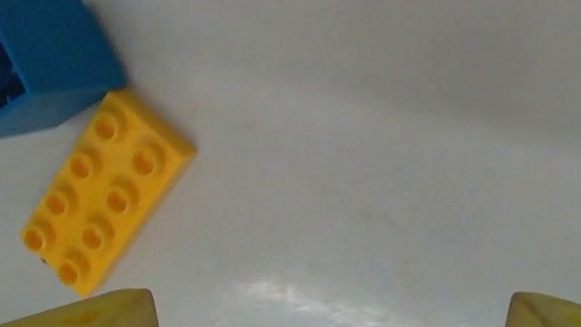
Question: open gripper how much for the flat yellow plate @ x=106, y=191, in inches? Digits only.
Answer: 1.2

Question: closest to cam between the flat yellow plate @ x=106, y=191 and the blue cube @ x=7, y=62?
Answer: blue cube

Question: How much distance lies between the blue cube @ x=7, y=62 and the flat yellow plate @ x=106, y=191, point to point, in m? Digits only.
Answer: 0.048

